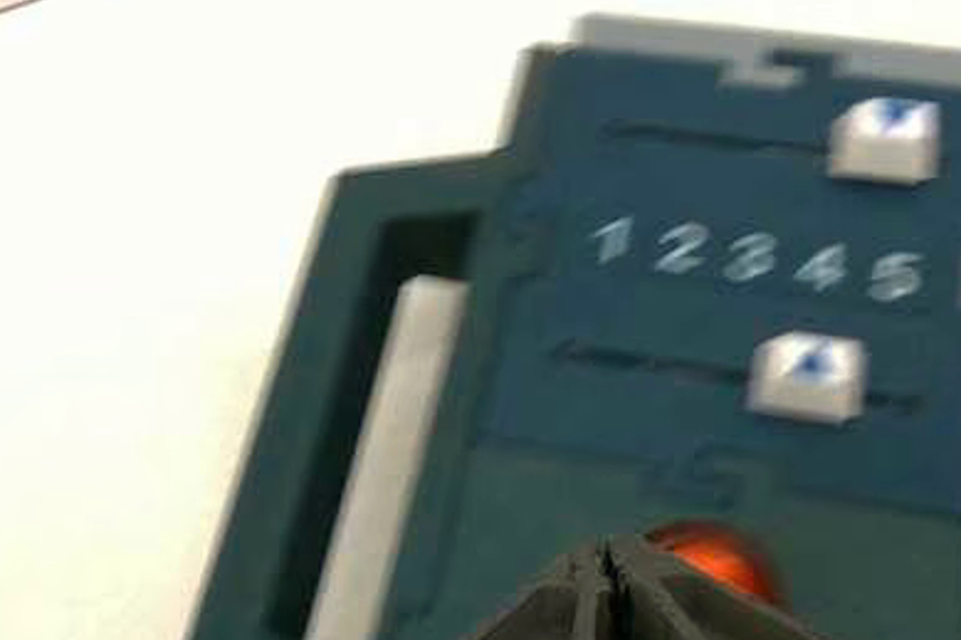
The top slider: how wide? (Unit: cm) Format: JSON
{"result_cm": 2.3}
Let me know the depth of the top slider. (Unit: cm) Format: JSON
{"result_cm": 22.3}
